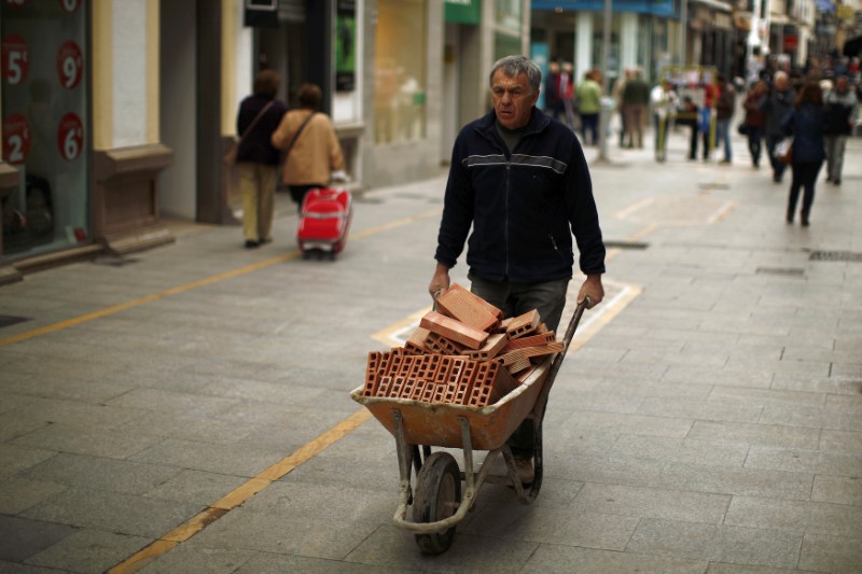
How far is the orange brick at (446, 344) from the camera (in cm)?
535.9
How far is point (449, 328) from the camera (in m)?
5.344
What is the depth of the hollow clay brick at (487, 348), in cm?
529.3
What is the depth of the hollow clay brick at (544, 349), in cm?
544.9
